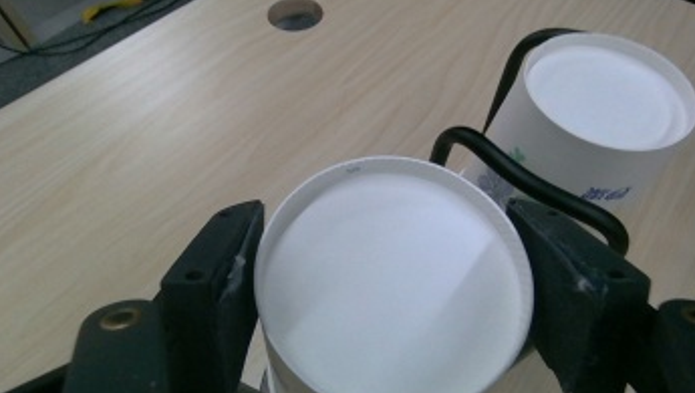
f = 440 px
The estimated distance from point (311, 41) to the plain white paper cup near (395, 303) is 12.9 inches.
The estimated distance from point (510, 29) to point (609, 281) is 14.3 inches.
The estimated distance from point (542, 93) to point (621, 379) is 3.8 inches.
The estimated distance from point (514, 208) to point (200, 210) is 8.9 inches.
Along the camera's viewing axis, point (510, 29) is 14.9 inches out.
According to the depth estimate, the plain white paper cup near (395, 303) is 3.1 inches from the camera.
